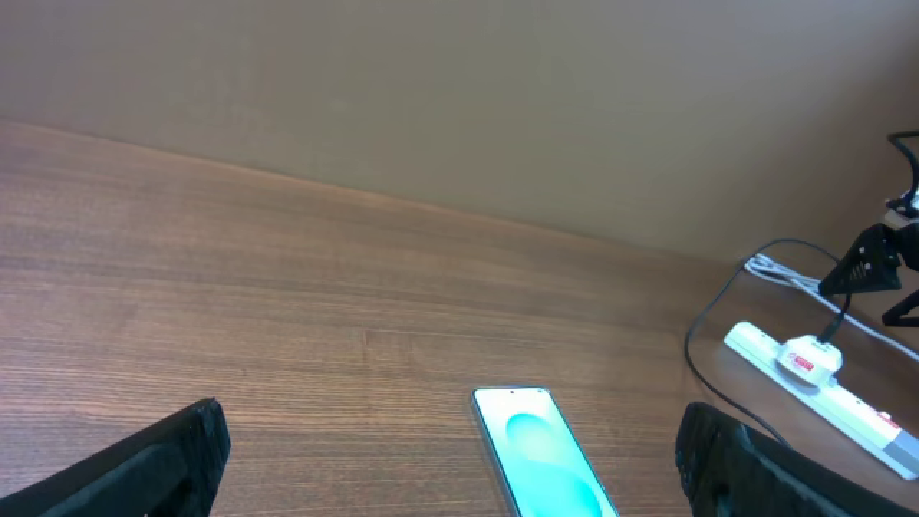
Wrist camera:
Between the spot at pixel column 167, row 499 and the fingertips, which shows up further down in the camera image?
The spot at pixel column 167, row 499.

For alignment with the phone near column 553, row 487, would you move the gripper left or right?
Right.

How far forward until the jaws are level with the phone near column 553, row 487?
Approx. 13.5 centimetres.

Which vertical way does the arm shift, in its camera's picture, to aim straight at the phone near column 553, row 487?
Down.

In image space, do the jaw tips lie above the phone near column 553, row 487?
Yes.

